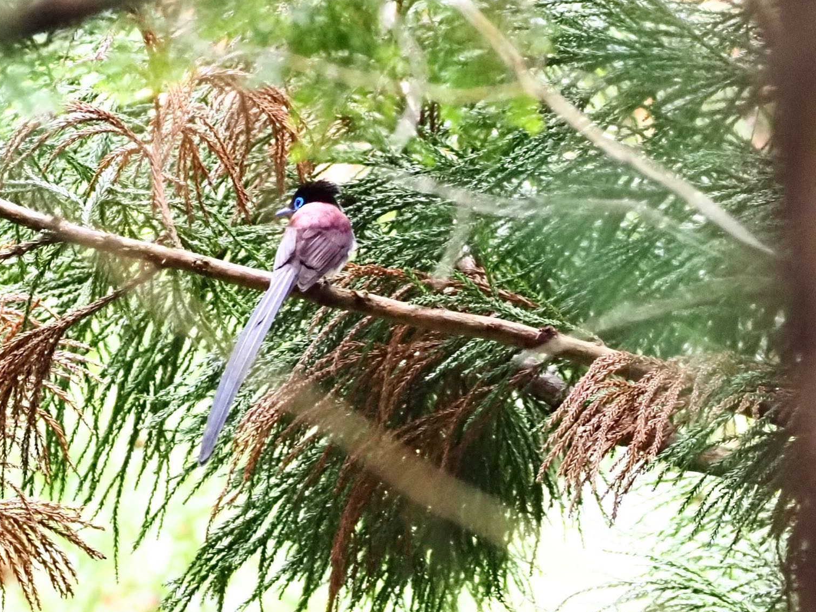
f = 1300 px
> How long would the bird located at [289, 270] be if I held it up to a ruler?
0.3 metres
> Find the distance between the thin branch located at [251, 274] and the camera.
1.2 metres
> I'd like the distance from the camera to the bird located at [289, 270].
1.3 metres
